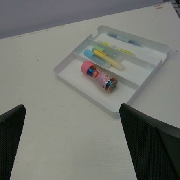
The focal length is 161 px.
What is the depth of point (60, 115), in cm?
46.7
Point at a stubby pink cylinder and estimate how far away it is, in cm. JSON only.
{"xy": [99, 76], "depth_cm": 45.5}
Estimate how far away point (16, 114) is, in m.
0.13
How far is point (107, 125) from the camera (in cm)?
41.1
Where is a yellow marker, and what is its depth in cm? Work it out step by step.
Location: (108, 58)
Edge pixels: (94, 51), (123, 69)
Apparent size = sqrt((123 - 94)^2 + (69 - 51)^2) = 34 px
Real size ≈ 11.4 cm
Distance from the camera = focal length * real size / apparent size = 161 * 11.4 / 34 = 54.0 cm
